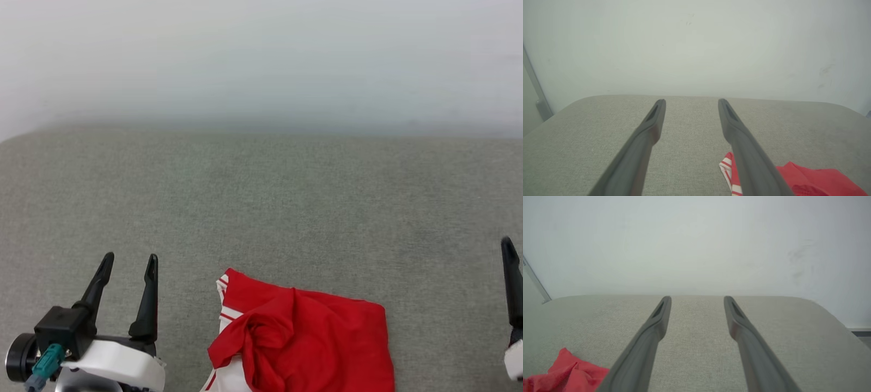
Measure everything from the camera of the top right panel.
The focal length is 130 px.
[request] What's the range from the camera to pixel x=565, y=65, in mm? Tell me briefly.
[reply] The depth of pixel x=565, y=65 is 595 millimetres.
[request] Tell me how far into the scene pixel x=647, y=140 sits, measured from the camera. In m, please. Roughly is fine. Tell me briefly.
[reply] From the lens, pixel x=647, y=140 is about 0.07 metres away.
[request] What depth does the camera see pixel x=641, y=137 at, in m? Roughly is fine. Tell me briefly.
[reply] From the viewpoint of this photo, pixel x=641, y=137 is 0.07 metres away.
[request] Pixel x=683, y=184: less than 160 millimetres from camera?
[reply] Nope
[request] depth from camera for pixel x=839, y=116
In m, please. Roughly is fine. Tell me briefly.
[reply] Pixel x=839, y=116 lies at roughly 0.44 metres from the camera.
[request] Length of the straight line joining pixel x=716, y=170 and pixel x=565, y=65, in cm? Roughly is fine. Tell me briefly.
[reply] Pixel x=716, y=170 and pixel x=565, y=65 sit about 78 centimetres from each other.
